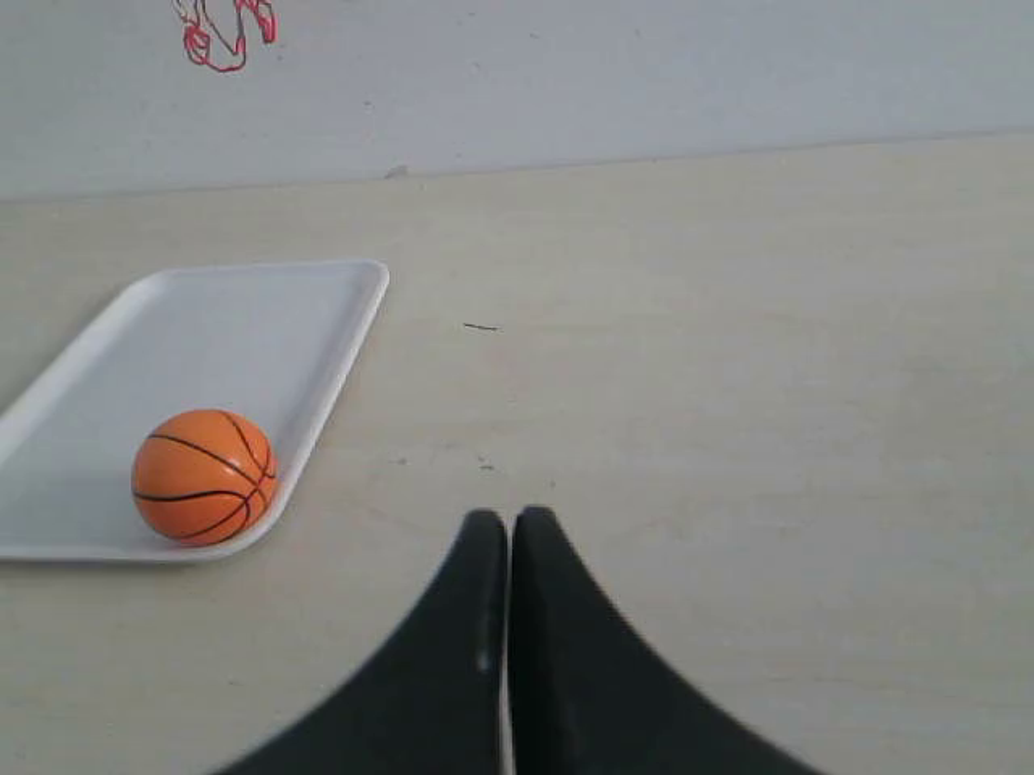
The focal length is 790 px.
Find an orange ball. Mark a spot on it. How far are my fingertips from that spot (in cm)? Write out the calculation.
Where the fingertips would meet: pixel (511, 566), depth ≈ 12.0 cm
Orange ball: pixel (204, 475), depth ≈ 33.8 cm
Ahead = object depth - fingertip depth = 33.8 - 12.0 = 21.8 cm
Right of the fingertips ≈ -13.0 cm
Down from the fingertips ≈ 1.9 cm
Total distance = √(ahead² + right² + down²) = √(21.8² + (-13.0)² + 1.9²) = 25.5 cm
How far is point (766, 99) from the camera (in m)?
0.622
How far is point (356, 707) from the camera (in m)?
0.068
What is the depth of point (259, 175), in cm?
72.2
